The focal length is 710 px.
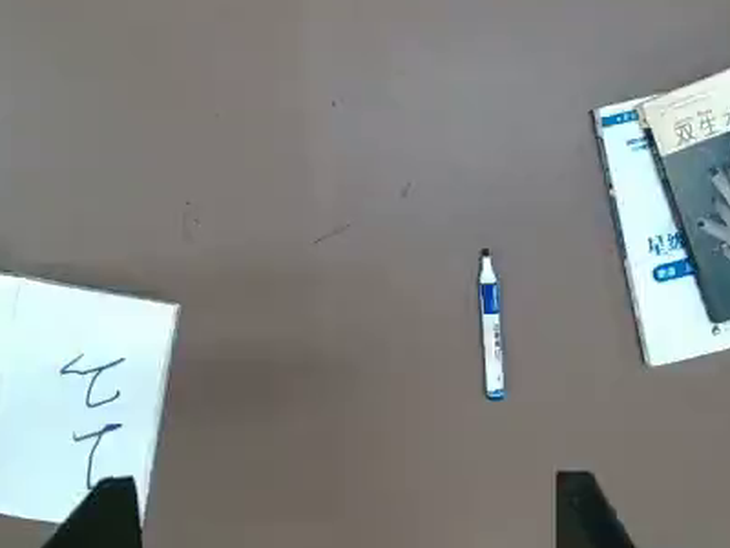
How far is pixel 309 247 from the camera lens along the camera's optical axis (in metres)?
0.634

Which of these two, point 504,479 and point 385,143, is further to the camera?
point 504,479

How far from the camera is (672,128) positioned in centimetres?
59.4

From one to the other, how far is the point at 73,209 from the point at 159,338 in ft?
0.451

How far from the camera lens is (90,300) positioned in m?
0.635

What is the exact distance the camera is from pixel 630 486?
661mm

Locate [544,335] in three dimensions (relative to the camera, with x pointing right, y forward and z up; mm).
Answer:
(164, 643, -55)

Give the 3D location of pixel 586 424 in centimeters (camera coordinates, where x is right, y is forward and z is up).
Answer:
(20.5, 65.4, -13.9)

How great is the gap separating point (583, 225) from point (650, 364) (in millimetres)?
142

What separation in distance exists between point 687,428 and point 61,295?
0.582 metres

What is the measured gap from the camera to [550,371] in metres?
0.648

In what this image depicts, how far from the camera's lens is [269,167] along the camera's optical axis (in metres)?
0.625

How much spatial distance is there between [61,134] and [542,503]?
550 millimetres

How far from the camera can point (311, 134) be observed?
0.621 m

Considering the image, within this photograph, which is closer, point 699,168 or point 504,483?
point 699,168

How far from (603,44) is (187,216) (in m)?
0.400

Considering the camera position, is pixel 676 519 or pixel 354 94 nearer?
pixel 354 94

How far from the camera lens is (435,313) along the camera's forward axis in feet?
2.105

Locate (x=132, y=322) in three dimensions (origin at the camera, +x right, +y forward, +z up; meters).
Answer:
(-0.206, 0.638, -0.042)

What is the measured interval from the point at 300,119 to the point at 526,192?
21.2 centimetres

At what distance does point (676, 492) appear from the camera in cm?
66.2
